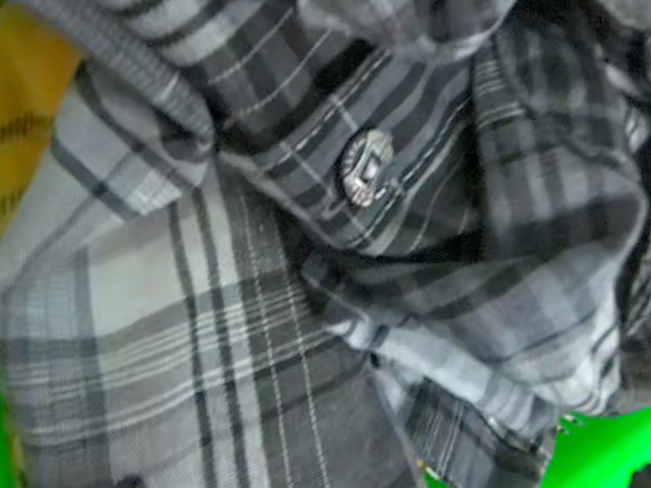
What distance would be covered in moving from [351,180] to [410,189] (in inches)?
0.56

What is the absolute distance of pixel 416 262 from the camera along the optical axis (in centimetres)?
13.0

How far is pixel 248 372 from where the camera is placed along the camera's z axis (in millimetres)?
132

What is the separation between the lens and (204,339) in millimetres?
127

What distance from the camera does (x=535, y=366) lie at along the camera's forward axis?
133mm

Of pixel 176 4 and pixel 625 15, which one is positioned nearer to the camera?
pixel 176 4

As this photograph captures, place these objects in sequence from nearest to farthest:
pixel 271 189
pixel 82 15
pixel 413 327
pixel 82 15, pixel 271 189, pixel 413 327

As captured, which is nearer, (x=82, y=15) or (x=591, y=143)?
(x=82, y=15)

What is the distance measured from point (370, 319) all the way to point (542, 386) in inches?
1.52

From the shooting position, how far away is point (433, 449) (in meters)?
0.201

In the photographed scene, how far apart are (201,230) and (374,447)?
0.198ft

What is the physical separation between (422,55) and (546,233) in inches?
1.91

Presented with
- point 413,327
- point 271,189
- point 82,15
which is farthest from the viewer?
point 413,327

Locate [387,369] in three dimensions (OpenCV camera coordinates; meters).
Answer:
(0.017, 0.029, 0.174)

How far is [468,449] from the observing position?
202 millimetres

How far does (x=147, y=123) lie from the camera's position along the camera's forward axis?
0.103 meters

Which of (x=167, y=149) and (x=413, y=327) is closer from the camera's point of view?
(x=167, y=149)

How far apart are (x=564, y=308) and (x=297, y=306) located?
52mm

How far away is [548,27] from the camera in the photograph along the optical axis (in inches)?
5.31

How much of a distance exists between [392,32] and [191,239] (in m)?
0.052

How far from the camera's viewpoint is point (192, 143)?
0.348 ft

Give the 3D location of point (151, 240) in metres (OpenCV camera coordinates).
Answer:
(-0.029, -0.001, 0.118)

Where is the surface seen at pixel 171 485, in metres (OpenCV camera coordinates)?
(-0.026, 0.038, 0.126)
